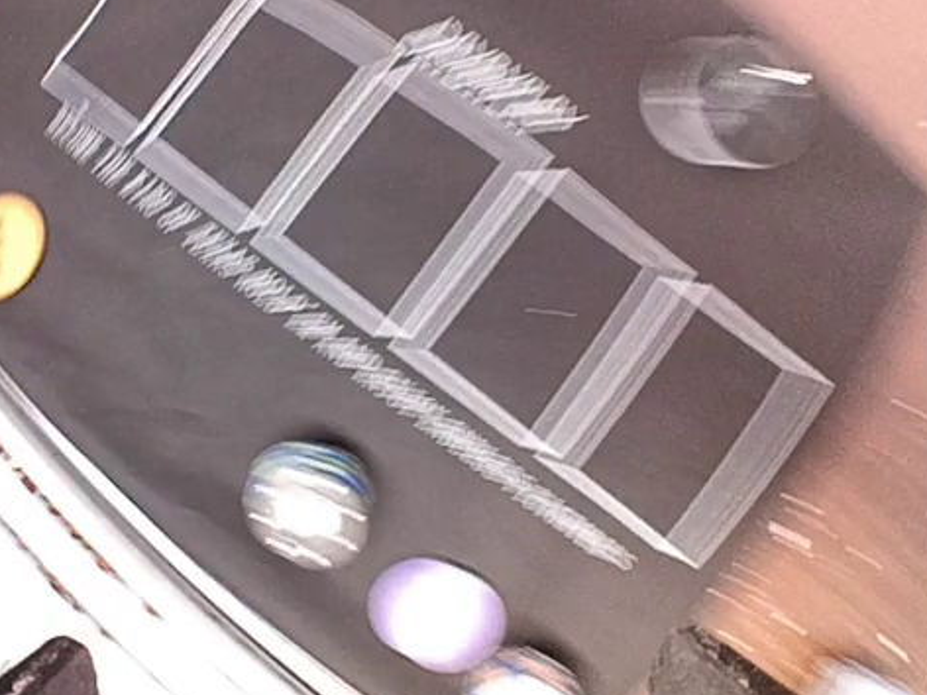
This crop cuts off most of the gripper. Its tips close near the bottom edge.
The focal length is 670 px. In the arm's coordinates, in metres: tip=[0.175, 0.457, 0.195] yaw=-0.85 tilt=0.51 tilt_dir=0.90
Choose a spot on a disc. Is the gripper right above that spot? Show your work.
Disc: at (0, 250)
Going straight down, the gripper lands at: (419, 494)
Offset right in the picture: about -0.205 m
Offset up in the picture: about 0.116 m
Picture right, in the arm's axes = (cos(yaw), sin(yaw)) = (cos(-0.85), sin(-0.85)) = (0.660, -0.751)
Picture up, in the arm's axes = (-sin(yaw), cos(yaw)) = (0.751, 0.660)
Move = offset right * picture right + offset up * picture up = -0.205 * (0.660, -0.751) + 0.116 * (0.751, 0.660) = (-0.048, 0.231) m
Goal = tip + move = (0.175, 0.457) + (-0.048, 0.231) = (0.127, 0.688) m
Length of the move = sqrt((-0.048)^2 + 0.231^2) = 0.236 m
Lined up (within 0.02 m)? 0.236 >= 0.02, so no
